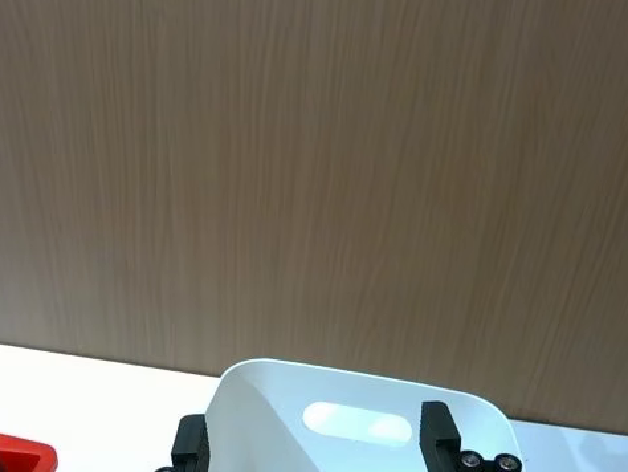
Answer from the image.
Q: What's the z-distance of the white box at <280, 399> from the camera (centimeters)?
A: 36.9cm
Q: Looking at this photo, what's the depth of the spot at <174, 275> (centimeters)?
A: 47.1cm
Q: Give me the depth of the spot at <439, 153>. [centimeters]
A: 40.0cm
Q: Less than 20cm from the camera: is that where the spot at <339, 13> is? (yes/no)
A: no
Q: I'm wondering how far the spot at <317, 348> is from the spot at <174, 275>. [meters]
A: 0.148m
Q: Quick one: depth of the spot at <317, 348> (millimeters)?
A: 487mm
